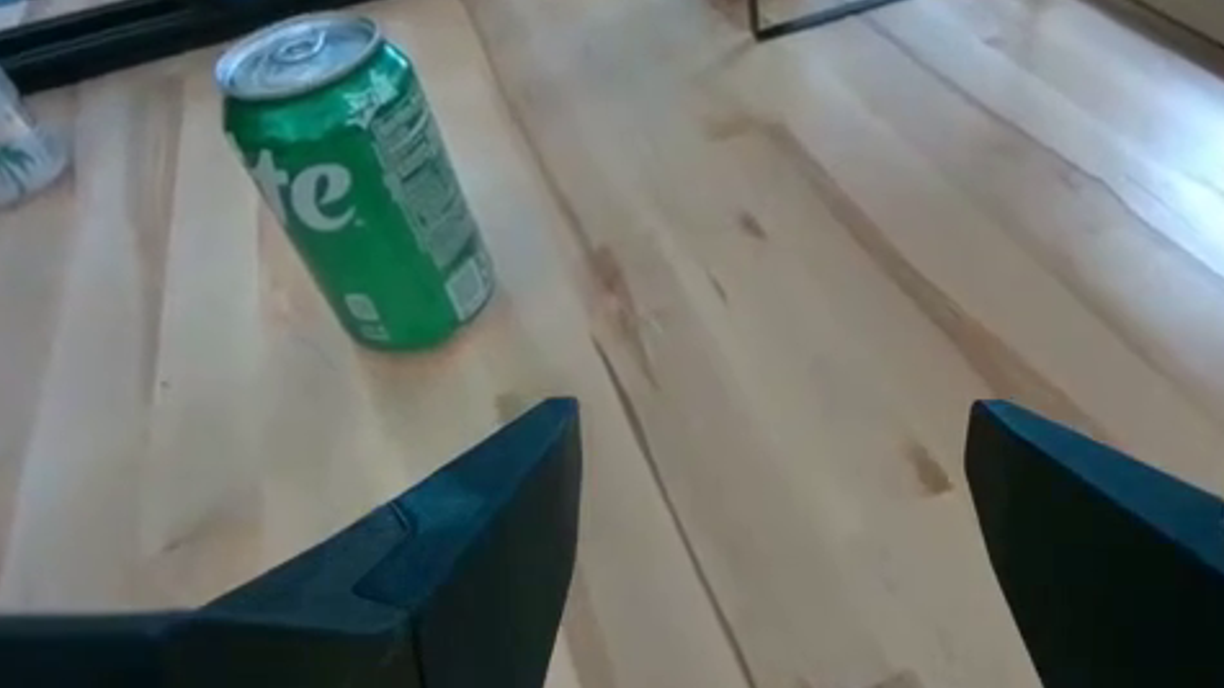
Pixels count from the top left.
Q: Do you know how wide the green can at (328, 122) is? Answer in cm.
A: ~6.1 centimetres
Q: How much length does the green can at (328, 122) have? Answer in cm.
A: ~12.7 centimetres
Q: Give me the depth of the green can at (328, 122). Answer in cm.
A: ~26.5 centimetres
